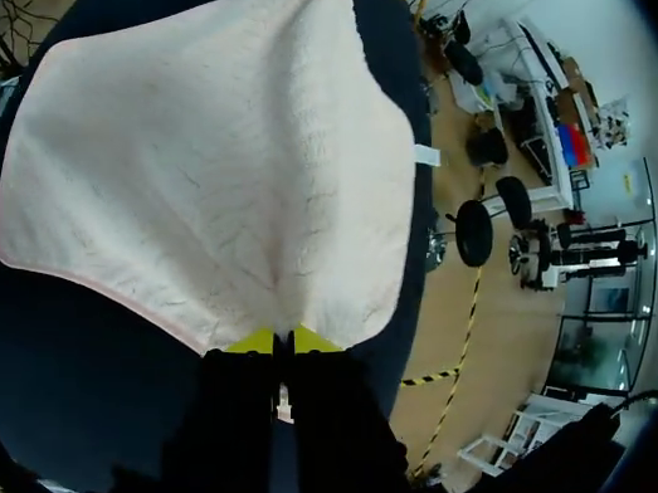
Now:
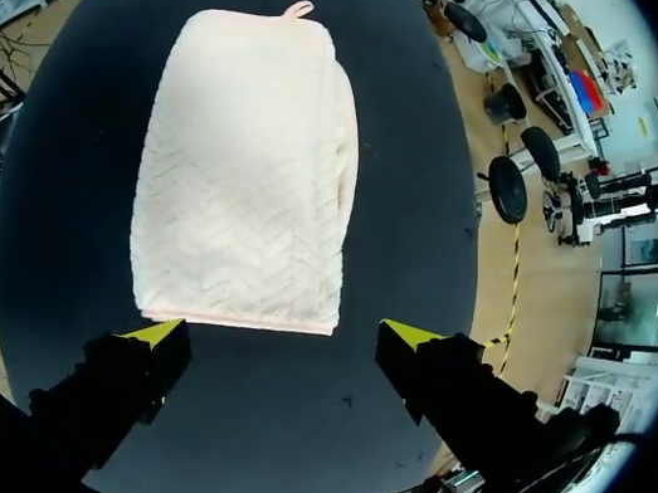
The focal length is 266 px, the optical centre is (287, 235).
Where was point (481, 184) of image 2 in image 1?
[448, 224]
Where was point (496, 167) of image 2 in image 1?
[464, 213]
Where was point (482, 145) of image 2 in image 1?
[456, 185]
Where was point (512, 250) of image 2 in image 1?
[472, 290]
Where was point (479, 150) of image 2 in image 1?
[453, 190]
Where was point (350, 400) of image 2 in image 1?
[279, 427]
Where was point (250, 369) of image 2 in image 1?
[191, 390]
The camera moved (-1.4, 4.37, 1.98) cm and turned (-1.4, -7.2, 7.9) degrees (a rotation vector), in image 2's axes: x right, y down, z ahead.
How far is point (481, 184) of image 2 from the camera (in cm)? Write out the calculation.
Match in image 1: (448, 224)
Lens distortion: too large to triangulate
Depth ≈ 102.5 cm
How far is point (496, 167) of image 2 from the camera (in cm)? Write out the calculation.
Match in image 1: (464, 213)
Lens distortion: too large to triangulate
Depth ≈ 80.2 cm
